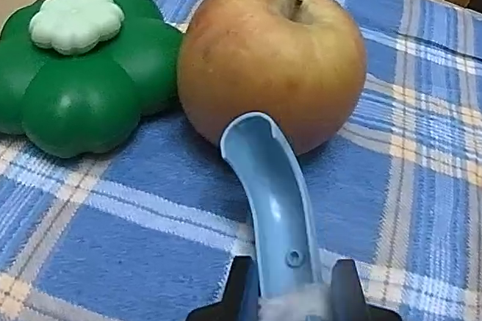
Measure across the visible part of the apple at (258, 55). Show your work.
Actual size ≈ 6.3 cm
Opposite edges: (182, 46), (365, 69)
Size in the image = √((365 − 182)² + (69 − 46)²) = 184 px
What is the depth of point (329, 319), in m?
0.113
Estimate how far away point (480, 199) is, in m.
0.186
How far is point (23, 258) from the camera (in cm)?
12.5
